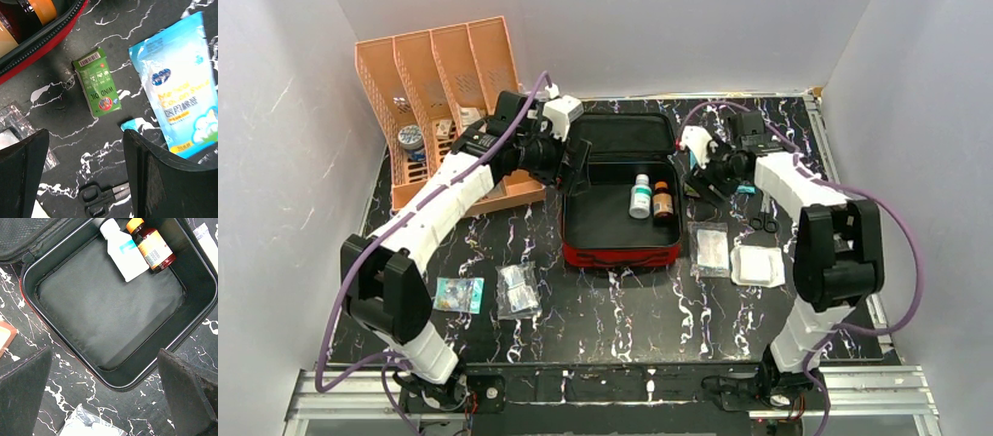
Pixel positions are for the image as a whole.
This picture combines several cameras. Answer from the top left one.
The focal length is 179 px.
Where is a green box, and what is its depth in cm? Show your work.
Location: (97, 89)
Opposite edges: (86, 54), (109, 112)
Span in the image = sqrt((109 - 86)**2 + (112 - 54)**2) = 62 px
Real span ~ 6.5 cm
Depth = focal length * real span / span in the image = 179 * 6.5 / 62 = 18.8 cm
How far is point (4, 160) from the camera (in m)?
0.079
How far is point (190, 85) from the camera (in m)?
0.218
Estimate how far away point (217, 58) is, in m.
0.232
